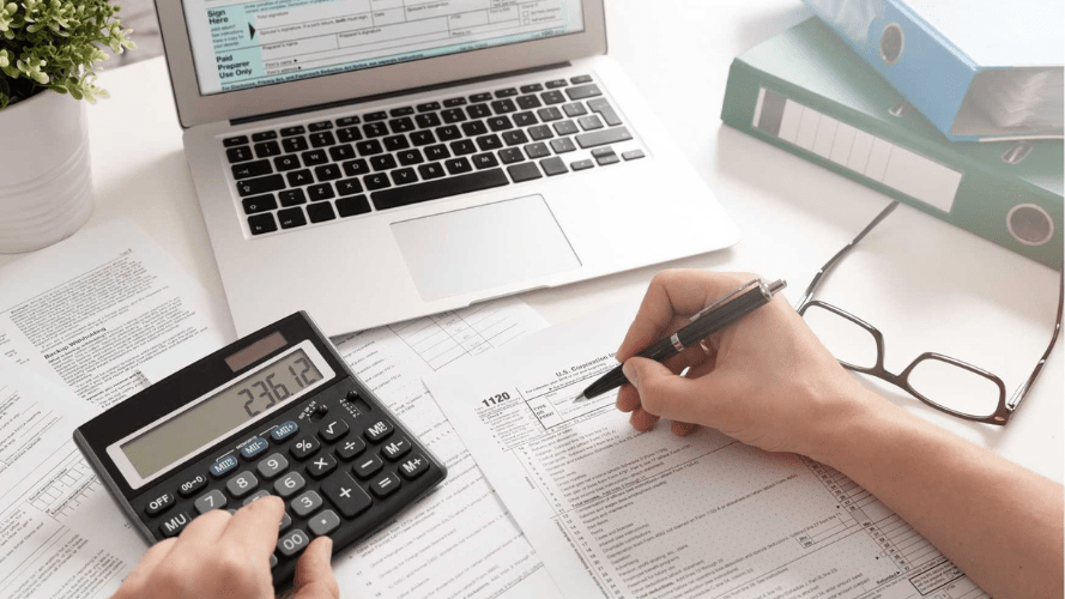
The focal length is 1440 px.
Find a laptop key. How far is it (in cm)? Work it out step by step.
Location: (439, 188)
Edges: (374, 201), (506, 175)
Span in pixels = sqrt((506 - 374)^2 + (201 - 175)^2) = 135 px
Real span: about 9.1 cm
Distance = focal length * real span / span in pixels = 1440 * 9.1 / 135 = 97.1 cm
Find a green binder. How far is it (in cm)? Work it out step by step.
Location: (894, 140)
Edges: (733, 61), (1059, 224)
Span in pixels = sqrt((1059 - 733)^2 + (224 - 61)^2) = 364 px
Real span: about 25.1 cm
Distance = focal length * real span / span in pixels = 1440 * 25.1 / 364 = 99.3 cm
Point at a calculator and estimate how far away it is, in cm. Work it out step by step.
Location: (261, 445)
Edges: (74, 437), (445, 466)
Span in pixels = sqrt((445 - 74)^2 + (466 - 437)^2) = 372 px
Real span: about 20.7 cm
Distance = focal length * real span / span in pixels = 1440 * 20.7 / 372 = 80.1 cm
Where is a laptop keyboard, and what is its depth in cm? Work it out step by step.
Location: (423, 151)
Edges: (236, 183), (621, 119)
Span in pixels = sqrt((621 - 236)^2 + (183 - 119)^2) = 390 px
Real span: about 27.1 cm
Distance = focal length * real span / span in pixels = 1440 * 27.1 / 390 = 100.1 cm
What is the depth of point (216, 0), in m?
0.969
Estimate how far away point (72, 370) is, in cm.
86.7
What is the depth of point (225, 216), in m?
0.950
